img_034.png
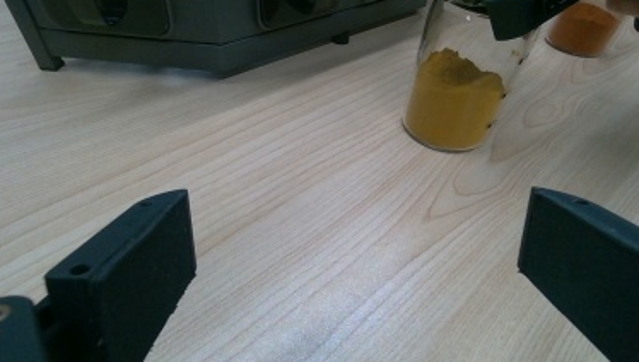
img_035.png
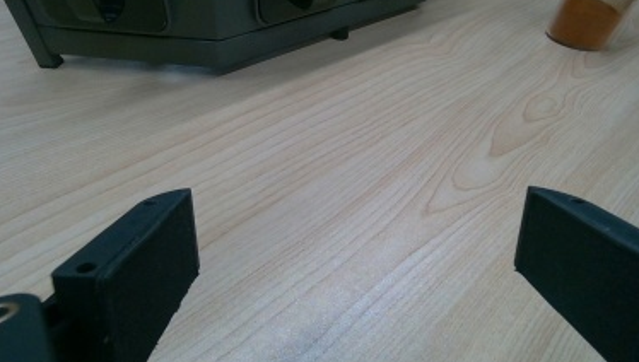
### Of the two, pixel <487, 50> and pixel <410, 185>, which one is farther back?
The farther one is pixel <487, 50>.

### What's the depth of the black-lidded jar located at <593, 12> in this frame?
That's 32 centimetres.

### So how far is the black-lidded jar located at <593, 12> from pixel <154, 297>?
Around 40 centimetres.

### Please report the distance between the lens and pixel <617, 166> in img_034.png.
The depth is 23 centimetres.

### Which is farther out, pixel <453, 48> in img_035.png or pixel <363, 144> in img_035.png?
Pixel <453, 48> in img_035.png is more distant.

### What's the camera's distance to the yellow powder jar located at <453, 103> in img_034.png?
It's about 20 centimetres away.

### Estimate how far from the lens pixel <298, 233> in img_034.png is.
18 centimetres, roughly.

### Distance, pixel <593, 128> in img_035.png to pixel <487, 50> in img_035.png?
Just about 12 centimetres.

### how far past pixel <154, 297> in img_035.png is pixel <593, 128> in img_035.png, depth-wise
Depth difference is 18 centimetres.

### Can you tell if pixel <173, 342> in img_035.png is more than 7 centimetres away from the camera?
yes

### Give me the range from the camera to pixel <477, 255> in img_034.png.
It's 18 centimetres away.

